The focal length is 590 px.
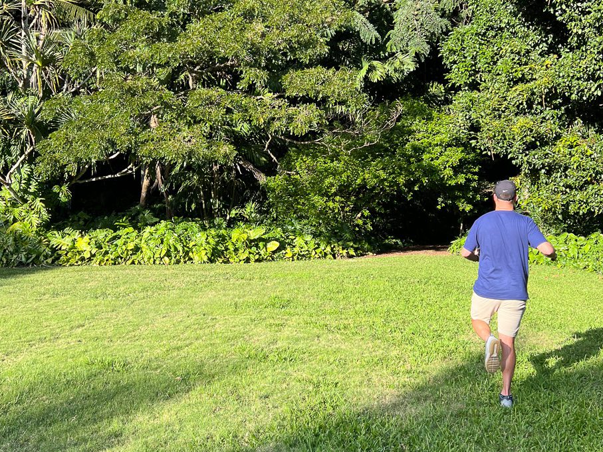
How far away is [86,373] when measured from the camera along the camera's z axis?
461 cm

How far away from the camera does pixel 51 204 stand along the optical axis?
1327 centimetres

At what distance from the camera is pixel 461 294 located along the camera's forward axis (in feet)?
26.2

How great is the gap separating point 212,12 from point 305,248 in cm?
501

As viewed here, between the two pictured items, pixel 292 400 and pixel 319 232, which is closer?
pixel 292 400

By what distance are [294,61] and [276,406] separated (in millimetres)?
10159

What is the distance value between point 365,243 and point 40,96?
25.0 ft

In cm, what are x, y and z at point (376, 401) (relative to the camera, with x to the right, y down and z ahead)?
(52, 121, 407)

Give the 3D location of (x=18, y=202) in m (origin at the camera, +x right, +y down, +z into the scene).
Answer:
(-6.19, -0.52, 12.83)

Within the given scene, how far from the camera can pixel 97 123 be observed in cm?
1056

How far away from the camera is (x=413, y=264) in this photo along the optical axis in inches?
432

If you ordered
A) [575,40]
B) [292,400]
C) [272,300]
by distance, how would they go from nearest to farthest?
[292,400]
[272,300]
[575,40]

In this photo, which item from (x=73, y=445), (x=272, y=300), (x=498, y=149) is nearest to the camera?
(x=73, y=445)

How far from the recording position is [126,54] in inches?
415

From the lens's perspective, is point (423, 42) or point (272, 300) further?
point (423, 42)

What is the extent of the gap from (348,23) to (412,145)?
316 cm

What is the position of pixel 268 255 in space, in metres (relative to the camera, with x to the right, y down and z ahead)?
(-0.66, 0.58, 11.62)

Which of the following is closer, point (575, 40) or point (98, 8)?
point (575, 40)

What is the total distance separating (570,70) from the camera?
10.3m

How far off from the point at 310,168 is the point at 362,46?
12.3 ft

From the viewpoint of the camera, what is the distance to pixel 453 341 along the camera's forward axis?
18.3ft

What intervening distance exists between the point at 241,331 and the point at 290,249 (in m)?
6.01

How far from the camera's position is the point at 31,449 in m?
3.34
